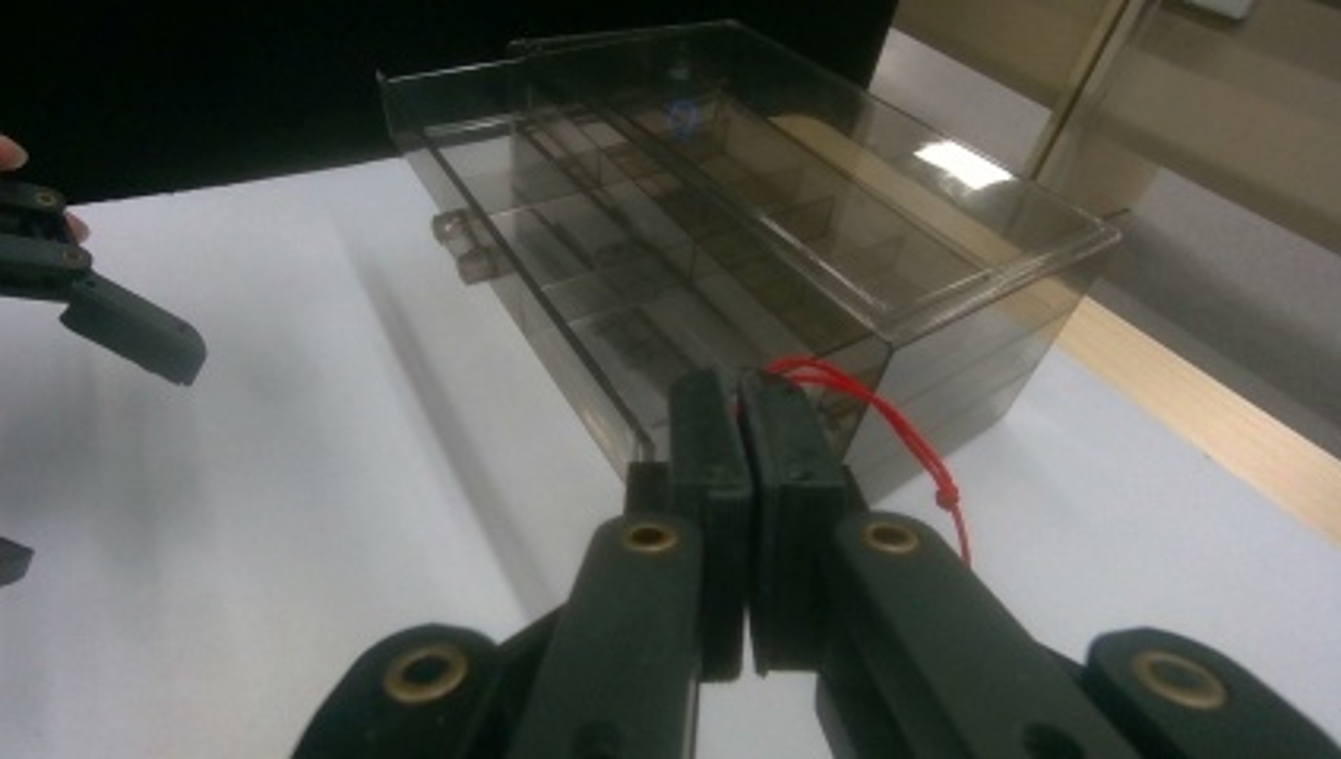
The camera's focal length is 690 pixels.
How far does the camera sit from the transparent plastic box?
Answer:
26 cm
